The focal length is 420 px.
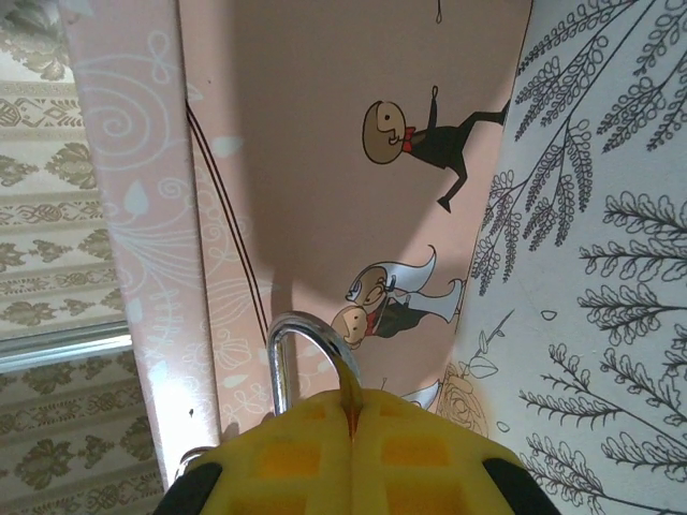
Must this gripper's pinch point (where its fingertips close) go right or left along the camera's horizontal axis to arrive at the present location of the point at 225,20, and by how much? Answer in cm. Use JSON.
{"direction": "left", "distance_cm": 2.0}

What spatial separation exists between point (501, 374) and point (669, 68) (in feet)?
0.25

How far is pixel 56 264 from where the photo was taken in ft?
1.90

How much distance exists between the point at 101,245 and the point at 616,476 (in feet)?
2.09

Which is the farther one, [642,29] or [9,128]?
[9,128]

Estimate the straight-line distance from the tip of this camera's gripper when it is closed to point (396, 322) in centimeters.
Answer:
3.0

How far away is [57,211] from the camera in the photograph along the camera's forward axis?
51.1 cm

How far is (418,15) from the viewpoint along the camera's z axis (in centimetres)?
7.9

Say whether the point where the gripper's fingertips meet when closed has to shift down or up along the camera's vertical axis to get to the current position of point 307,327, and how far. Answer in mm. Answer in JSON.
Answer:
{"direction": "up", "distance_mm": 21}

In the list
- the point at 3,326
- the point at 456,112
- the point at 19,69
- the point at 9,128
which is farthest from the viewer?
the point at 3,326

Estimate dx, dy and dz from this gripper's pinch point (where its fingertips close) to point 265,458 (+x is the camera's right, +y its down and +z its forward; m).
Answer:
(-0.015, -0.002, -0.024)

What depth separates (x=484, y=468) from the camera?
6.2 cm

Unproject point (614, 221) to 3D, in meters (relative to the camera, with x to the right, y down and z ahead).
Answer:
(0.050, -0.007, 0.077)

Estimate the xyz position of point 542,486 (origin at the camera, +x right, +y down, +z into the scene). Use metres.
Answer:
(0.048, 0.056, 0.102)

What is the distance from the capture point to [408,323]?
11.7cm

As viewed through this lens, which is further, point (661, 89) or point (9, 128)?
point (9, 128)

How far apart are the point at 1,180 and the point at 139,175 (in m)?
0.52

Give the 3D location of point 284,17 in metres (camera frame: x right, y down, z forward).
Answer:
(-0.010, -0.039, 0.068)

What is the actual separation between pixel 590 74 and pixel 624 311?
0.04 metres

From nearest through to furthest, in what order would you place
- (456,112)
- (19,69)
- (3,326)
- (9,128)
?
(456,112)
(19,69)
(9,128)
(3,326)

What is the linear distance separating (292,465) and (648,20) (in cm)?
9.5

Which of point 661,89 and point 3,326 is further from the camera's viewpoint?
point 3,326

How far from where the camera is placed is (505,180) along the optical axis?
0.331 ft

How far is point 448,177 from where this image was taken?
0.10m

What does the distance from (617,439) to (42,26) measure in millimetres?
476

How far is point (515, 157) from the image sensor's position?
9.7 centimetres

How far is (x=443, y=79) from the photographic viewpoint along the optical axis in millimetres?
87
